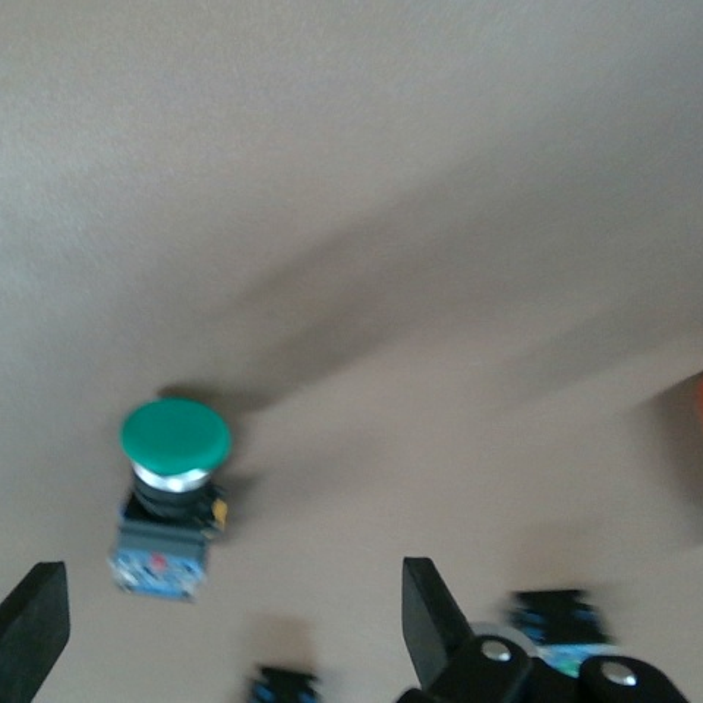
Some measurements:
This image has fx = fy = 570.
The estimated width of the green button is 1.5 inches.
